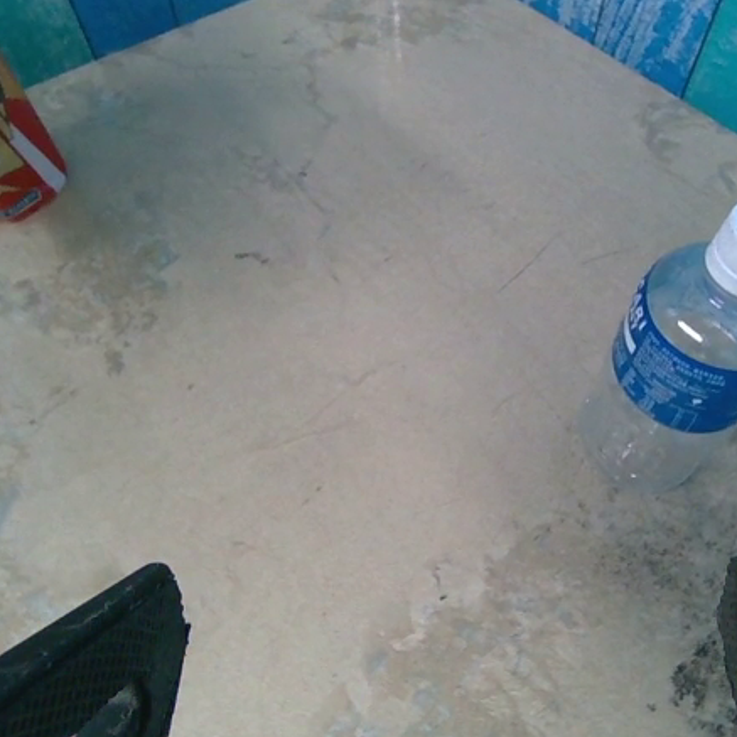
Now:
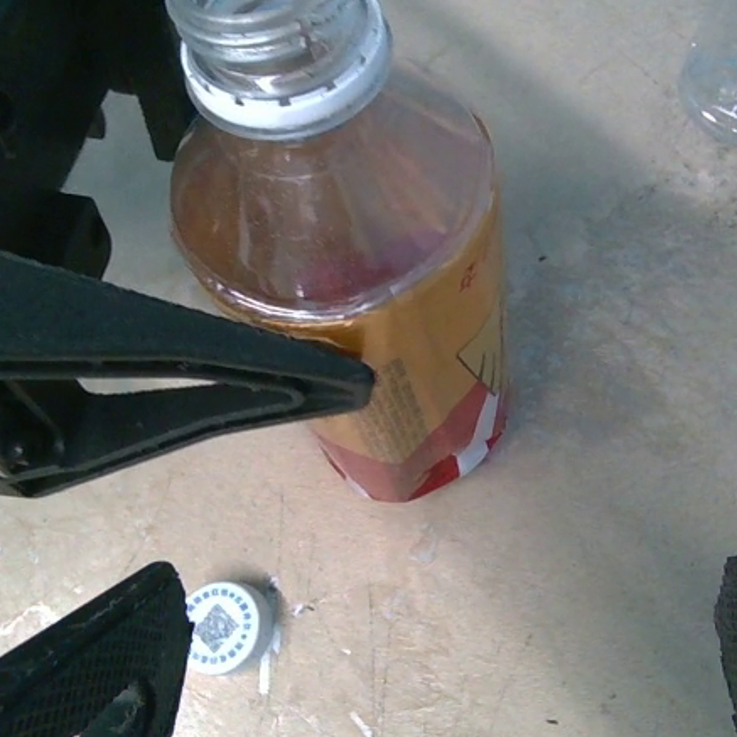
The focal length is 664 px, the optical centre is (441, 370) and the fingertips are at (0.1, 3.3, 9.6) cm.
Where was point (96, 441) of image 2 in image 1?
out of view
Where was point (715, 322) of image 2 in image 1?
[595, 677]
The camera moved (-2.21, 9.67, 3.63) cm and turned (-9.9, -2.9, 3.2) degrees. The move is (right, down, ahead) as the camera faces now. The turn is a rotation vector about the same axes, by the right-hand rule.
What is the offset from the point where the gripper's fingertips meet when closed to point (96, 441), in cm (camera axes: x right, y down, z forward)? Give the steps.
Same point in image 1: out of view, so can't triangulate
Depth ≈ 13.3 cm
Right of the camera = (x - centre x) × depth / focal length = (96 - 441) × 13.3 / 664 = -6.9 cm
Down from the camera = (y - centre y) × depth / focal length = (441 - 370) × 13.3 / 664 = 1.4 cm
Offset = (right, down, depth) - fingertips = (-6.9, 1.4, 13.3) - (0.1, 3.3, 9.6) = (-7.0, -1.9, 3.7) cm
Would closing now pinch that exact spot? no
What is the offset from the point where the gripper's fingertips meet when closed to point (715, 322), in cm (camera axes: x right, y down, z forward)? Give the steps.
Same point in image 1: (595, 677)
Lens distortion: small
Corrected for the turn = (595, 677) rotated by (9.9, 2.9, -3.2) degrees = (634, 541)
Shift in y = 541 - 322 = 219 px
Pixels from centre = 541 - 370 = 171 px
Depth = (focal length × move down - pixels from centre × move ahead) / shift = (664 × 9.67 - 171 × 3.63) / 219 = (6420.88 - 620.73) / 219 = 5800.15 / 219 = 26.5 cm
Right of the camera = (x - centre x) × depth / focal length = (715 - 441) × 26.5 / 664 = 10.9 cm
Down from the camera = (y - centre y) × depth / focal length = (322 - 370) × 26.5 / 664 = -1.9 cm
Offset = (right, down, depth) - fingertips = (10.9, -1.9, 26.5) - (0.1, 3.3, 9.6) = (10.8, -5.2, 16.9) cm
Would closing now pinch that exact spot? no
